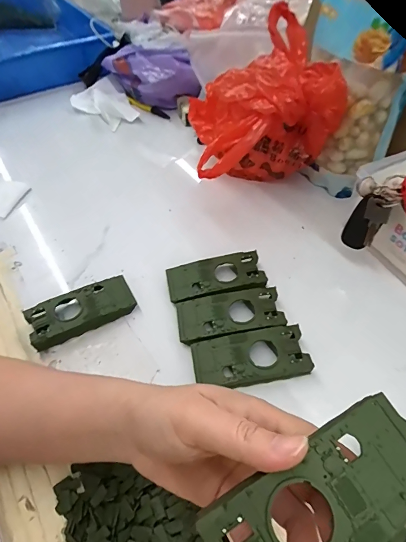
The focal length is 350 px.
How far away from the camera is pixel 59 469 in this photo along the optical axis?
11.01 inches

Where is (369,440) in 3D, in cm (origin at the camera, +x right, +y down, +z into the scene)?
(7.7, 7.8, 16.2)

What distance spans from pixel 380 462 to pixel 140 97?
25.84 inches

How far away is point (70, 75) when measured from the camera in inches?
28.45

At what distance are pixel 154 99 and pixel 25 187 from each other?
11.13 inches

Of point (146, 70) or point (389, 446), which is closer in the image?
point (389, 446)

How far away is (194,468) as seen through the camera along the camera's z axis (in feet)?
0.688

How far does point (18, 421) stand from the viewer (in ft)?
0.746

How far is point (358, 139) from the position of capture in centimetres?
42.2

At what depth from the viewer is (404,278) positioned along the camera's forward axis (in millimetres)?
388

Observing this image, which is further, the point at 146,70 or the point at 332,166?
the point at 146,70

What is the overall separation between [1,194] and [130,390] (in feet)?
1.251

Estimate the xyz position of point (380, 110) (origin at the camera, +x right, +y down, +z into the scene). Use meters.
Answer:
(0.205, -0.185, 0.398)

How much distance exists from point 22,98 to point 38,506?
2.270 ft

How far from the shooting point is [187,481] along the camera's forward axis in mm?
210

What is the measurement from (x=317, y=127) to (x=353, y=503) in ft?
1.205

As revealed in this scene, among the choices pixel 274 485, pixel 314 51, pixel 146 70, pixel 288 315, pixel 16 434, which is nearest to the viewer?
pixel 274 485

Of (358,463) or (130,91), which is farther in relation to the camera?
(130,91)

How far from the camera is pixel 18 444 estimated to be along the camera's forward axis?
0.237 metres

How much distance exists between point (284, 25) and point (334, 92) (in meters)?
0.108

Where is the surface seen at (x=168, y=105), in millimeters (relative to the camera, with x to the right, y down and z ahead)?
(-64, -304, 639)

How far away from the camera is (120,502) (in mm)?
252

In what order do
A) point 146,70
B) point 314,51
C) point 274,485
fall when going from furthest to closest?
point 146,70, point 314,51, point 274,485
